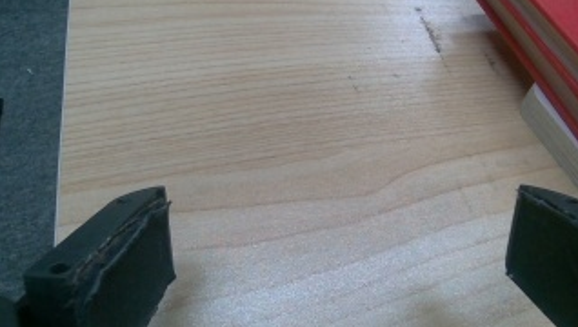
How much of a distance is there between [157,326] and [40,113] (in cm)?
91.5

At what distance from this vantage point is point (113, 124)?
0.139 m

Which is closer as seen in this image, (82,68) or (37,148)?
(82,68)

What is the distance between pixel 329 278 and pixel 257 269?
2.2 cm

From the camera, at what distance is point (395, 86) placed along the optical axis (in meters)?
0.157

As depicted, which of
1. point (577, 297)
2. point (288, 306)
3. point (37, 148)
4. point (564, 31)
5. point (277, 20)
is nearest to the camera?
point (577, 297)

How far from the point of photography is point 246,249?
0.118 meters

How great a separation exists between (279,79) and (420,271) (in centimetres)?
8.7

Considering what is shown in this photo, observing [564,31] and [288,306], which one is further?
[564,31]

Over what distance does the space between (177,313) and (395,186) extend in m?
0.079

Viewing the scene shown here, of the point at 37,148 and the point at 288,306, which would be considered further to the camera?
the point at 37,148

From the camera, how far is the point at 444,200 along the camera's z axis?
0.131m

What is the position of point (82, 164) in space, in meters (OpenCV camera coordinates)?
(-0.067, 0.000, 0.130)

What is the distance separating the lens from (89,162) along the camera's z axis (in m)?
0.131

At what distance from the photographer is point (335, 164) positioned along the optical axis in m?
0.136

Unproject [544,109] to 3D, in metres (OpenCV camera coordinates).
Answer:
(0.094, -0.020, 0.143)

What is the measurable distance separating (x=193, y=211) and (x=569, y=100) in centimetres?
13.4

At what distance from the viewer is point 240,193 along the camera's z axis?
12.8 centimetres

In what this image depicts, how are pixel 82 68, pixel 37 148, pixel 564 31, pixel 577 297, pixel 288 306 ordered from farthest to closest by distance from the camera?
pixel 37 148 > pixel 82 68 > pixel 564 31 > pixel 288 306 > pixel 577 297

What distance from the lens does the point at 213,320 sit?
0.107 m

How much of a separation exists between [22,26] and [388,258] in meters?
1.169

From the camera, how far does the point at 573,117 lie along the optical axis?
5.31 inches

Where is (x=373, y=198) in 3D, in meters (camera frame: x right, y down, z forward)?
(0.028, 0.012, 0.130)
